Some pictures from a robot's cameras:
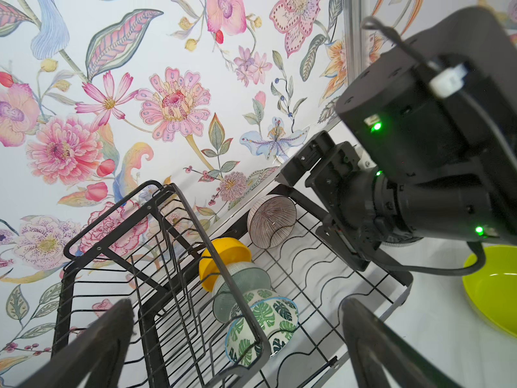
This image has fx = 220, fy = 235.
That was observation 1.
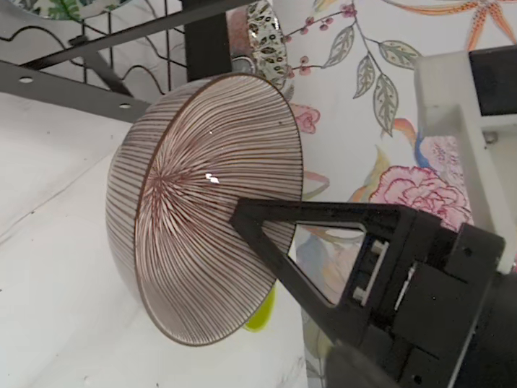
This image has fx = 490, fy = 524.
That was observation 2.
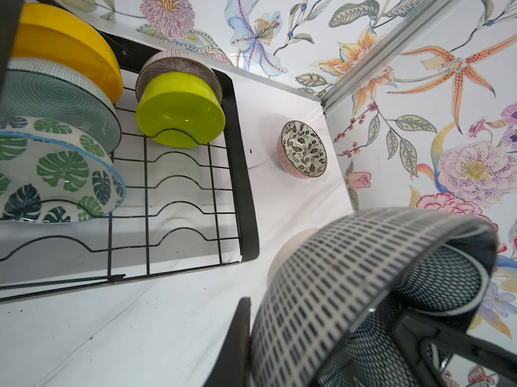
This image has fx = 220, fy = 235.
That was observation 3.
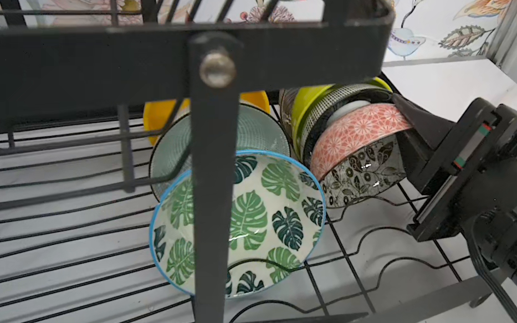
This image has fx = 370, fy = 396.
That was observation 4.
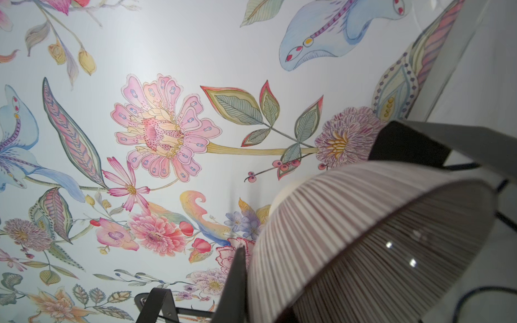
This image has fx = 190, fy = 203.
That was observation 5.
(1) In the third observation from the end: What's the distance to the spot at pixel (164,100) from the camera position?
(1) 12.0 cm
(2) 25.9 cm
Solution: 2
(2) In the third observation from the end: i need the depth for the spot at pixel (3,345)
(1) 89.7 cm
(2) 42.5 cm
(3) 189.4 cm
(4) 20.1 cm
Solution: 4
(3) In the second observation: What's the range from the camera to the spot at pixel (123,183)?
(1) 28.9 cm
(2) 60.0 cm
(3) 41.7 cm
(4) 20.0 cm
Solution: 4
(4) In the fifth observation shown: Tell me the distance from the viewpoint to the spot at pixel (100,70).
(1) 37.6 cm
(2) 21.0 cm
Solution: 2
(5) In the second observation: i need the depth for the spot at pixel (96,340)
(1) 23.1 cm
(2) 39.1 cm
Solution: 2
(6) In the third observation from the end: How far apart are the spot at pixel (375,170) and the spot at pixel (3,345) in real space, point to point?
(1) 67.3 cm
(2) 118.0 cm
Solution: 1
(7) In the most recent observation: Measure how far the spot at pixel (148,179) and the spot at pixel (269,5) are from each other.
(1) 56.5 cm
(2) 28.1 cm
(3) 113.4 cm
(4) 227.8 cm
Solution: 2
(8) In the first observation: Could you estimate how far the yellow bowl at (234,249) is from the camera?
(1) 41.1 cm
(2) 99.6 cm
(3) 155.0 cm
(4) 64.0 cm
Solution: 1
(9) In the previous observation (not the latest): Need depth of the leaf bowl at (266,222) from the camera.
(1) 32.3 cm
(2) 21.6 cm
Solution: 1
